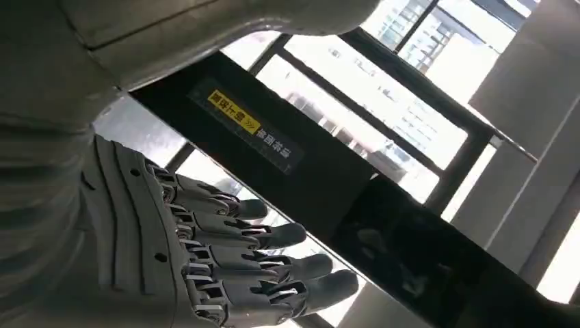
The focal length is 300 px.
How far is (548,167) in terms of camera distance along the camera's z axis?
219.9 cm

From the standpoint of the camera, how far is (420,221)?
48.8cm

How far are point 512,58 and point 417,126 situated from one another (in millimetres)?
981

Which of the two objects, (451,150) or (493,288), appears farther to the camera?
(451,150)

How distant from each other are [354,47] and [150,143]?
8.193 feet

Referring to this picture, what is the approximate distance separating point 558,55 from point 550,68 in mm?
130

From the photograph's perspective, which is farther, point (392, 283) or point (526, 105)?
point (526, 105)

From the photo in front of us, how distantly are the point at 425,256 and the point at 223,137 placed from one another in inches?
14.97

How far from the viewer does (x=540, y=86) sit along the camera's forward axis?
2470mm

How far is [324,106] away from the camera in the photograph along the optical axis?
9.027 ft

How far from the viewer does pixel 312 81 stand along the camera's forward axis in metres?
2.778

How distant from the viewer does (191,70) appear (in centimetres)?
49.6

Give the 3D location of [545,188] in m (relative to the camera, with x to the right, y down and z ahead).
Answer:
(1.881, 0.170, 2.163)

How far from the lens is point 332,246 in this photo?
46.7 centimetres

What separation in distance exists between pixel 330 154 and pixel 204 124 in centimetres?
21.3

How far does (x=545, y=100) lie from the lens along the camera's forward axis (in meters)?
2.437

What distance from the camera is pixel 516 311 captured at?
0.474 metres

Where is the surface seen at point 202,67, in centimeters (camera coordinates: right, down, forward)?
(-14.9, -16.6, 49.9)

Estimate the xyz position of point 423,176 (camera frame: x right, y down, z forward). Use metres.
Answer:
(1.191, 0.095, 2.642)

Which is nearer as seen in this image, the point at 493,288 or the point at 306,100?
the point at 493,288

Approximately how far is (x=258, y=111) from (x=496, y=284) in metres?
0.484
